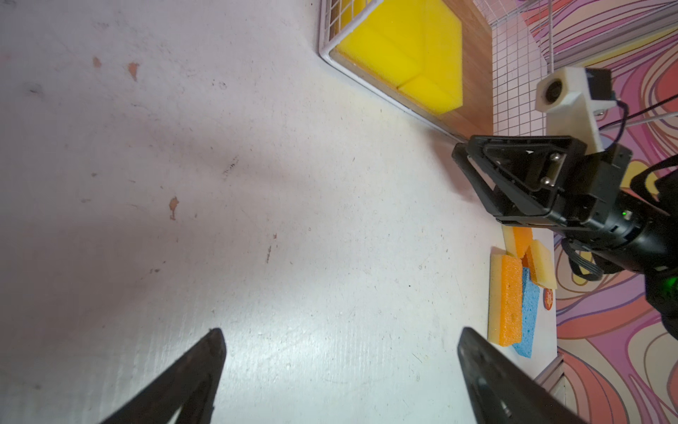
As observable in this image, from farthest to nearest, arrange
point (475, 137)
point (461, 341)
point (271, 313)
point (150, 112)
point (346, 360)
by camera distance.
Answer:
1. point (475, 137)
2. point (346, 360)
3. point (271, 313)
4. point (150, 112)
5. point (461, 341)

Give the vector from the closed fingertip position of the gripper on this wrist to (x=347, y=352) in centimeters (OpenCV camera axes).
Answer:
(0.5, 5.4, 9.1)

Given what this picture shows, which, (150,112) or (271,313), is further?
(271,313)

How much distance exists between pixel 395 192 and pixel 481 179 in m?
0.090

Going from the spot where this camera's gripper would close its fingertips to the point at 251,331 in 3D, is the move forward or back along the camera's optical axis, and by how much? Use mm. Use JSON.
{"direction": "forward", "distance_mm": 48}

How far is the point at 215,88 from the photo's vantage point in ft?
0.447

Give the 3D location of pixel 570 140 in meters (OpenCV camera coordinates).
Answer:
(0.189, -0.052, 0.196)

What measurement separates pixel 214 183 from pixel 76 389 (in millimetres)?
98

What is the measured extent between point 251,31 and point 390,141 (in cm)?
13.8

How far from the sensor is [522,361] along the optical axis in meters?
0.418

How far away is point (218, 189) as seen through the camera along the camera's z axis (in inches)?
5.30

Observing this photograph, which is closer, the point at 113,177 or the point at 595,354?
the point at 113,177

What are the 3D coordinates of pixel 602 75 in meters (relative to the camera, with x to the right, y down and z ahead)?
(0.237, -0.113, 0.215)

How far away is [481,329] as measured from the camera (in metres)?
0.327

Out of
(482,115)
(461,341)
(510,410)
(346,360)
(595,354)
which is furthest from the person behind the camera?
(595,354)

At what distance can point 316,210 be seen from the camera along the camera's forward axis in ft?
0.570

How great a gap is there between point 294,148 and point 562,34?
81.8 centimetres

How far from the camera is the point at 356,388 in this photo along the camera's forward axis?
18.9 cm

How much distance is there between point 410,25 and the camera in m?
0.187

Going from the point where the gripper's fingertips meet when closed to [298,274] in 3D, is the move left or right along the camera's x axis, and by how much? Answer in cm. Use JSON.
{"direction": "left", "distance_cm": 2.9}

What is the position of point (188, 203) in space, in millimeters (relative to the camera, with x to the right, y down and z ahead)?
(-81, -2, 125)

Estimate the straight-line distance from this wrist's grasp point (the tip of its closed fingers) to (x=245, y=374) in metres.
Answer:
0.082

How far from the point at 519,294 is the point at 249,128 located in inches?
16.83

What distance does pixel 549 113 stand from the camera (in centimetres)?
24.0

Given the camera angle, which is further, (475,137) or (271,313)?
(475,137)

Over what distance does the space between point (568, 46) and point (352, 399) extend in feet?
3.014

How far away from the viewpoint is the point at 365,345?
196mm
